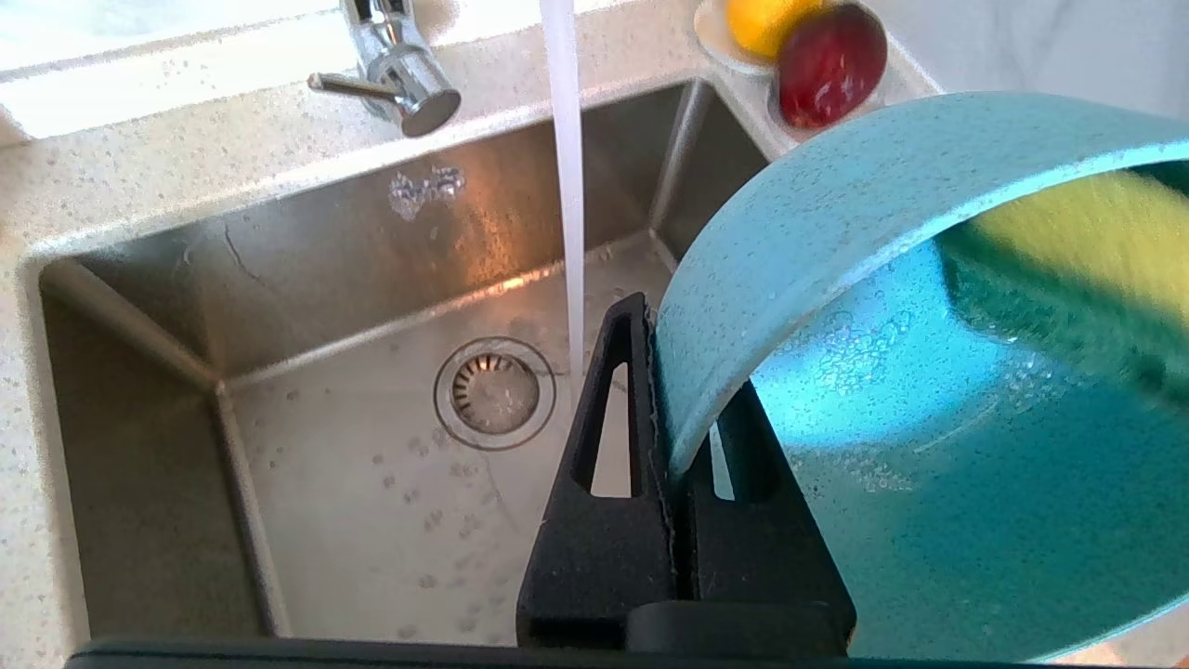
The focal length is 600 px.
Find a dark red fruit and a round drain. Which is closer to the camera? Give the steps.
Dark red fruit: pixel (831, 61), depth ≈ 44.2 cm
Round drain: pixel (493, 388), depth ≈ 58.8 cm
Compare the depths: 44.2 < 58.8
Closer to the camera: dark red fruit
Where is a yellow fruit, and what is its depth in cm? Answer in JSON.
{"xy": [757, 40], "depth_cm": 49.2}
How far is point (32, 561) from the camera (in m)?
0.291
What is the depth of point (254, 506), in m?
0.514
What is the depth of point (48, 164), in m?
0.392
